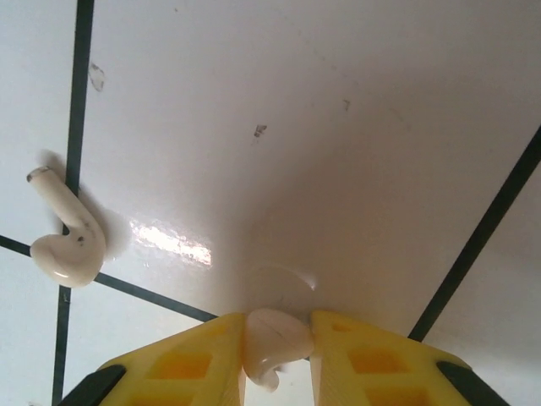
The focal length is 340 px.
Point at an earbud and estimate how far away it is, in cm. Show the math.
Pixel: (276, 338)
Endpoints: (247, 320), (288, 362)
Span in pixels = √((288 - 247)² + (362 - 320)²) = 59 px
Actual span ≈ 1.4 cm
Depth = focal length × actual span / span in pixels = 340 × 1.4 / 59 = 8.1 cm
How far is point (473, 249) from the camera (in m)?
0.077
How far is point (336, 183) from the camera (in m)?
0.077
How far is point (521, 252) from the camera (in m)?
0.076
